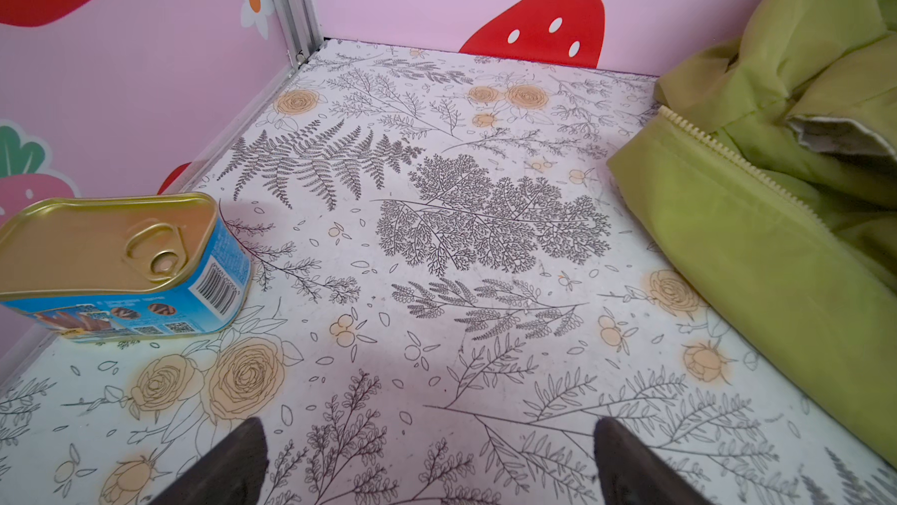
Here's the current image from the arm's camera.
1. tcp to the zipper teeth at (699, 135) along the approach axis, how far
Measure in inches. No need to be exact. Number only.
5
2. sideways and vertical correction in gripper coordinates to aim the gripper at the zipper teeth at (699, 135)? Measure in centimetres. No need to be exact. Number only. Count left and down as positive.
-15, -5
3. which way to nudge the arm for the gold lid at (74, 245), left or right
left
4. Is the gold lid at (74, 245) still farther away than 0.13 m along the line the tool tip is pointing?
nope
